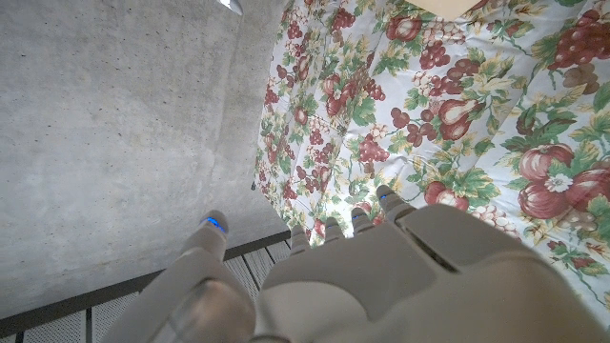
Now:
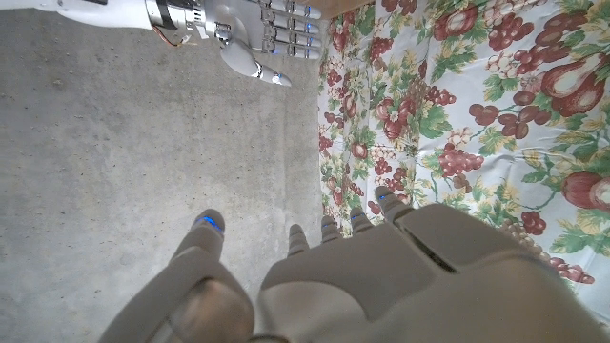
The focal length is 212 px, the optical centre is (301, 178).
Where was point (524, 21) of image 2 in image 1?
[446, 52]
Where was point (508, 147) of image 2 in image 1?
[406, 150]
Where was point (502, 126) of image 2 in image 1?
[408, 133]
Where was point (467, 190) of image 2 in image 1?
[371, 176]
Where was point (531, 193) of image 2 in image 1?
[408, 190]
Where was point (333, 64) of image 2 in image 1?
[297, 16]
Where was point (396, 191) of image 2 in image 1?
[321, 163]
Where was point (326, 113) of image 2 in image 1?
[279, 66]
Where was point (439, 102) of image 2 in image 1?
[373, 95]
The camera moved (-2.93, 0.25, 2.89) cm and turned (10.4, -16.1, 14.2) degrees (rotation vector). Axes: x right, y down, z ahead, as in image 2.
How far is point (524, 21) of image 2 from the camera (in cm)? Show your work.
In image 1: (446, 52)
Lens distortion: small, but non-square pixels can throw off triangulation
Depth by eye: about 41.3 cm
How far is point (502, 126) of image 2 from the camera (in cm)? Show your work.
In image 1: (408, 133)
Lens distortion: small
With the camera's turn undone = (408, 133) rotated by (-10.4, 16.1, -14.2) degrees = (478, 130)
Parallax in x = 478 - 502 = -24 px
Pixels from centre = 478 - 301 = 177 px
Depth = (focal length * move right - pixels from centre * move ahead) / parallax = (212 * (-2.93) - 177 * 2.89) / (-24) = (-621.16 - 511.53) / (-24) = -1132.69 / (-24) = 47.2 cm
